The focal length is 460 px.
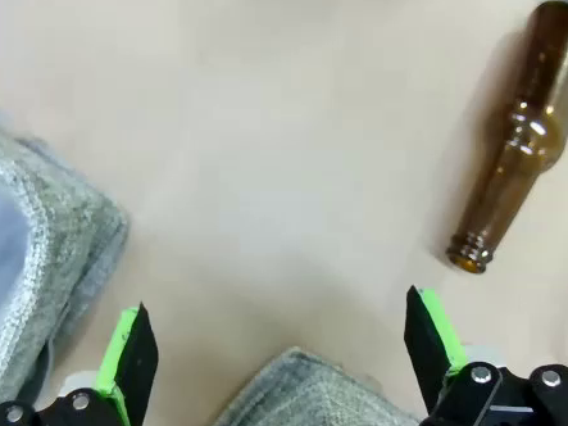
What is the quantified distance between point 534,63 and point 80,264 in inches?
11.21

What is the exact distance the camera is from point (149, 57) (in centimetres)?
25.0

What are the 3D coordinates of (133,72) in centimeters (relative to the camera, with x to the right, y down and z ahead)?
(-8.5, -8.0, 24.7)

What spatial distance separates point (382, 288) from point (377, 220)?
0.039 m

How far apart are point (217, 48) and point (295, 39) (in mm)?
47

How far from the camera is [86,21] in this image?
24.4 cm

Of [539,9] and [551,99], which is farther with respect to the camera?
[539,9]

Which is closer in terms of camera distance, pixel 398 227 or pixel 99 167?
pixel 99 167

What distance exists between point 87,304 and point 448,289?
208 millimetres

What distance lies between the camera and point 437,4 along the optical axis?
286 mm

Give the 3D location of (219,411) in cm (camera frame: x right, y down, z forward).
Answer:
(-3.5, 11.1, 24.3)

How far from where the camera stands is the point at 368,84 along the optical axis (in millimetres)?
271

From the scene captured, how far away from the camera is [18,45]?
236 mm

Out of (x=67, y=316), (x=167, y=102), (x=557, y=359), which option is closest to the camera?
(x=67, y=316)

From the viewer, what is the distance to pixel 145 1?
251 millimetres

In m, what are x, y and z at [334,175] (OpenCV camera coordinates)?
(0.028, -0.021, 0.263)

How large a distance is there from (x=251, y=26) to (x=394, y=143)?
0.359 ft

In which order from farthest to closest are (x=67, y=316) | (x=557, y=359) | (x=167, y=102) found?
1. (x=557, y=359)
2. (x=167, y=102)
3. (x=67, y=316)

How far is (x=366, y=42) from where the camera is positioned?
0.898 feet

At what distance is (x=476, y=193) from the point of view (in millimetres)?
253

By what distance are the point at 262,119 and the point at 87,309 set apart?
0.143 metres

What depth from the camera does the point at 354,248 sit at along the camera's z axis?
26.2 cm

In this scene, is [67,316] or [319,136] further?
[319,136]
